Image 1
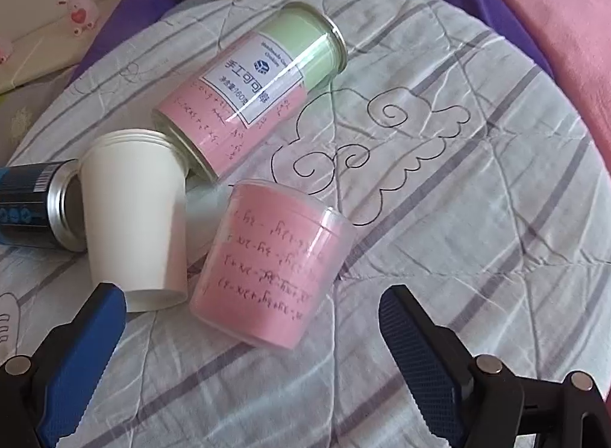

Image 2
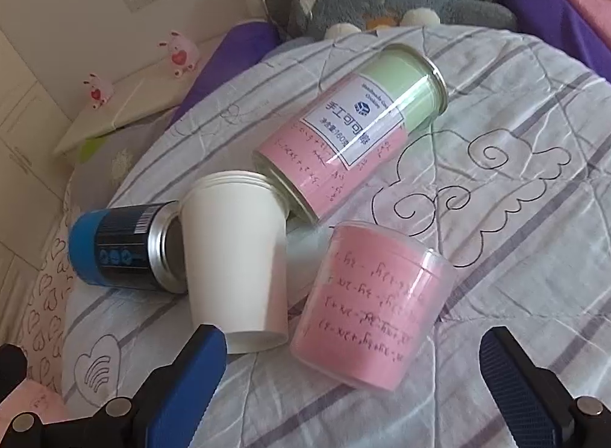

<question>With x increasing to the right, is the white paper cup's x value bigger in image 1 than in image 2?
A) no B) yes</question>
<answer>A</answer>
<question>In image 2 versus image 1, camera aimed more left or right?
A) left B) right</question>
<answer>A</answer>
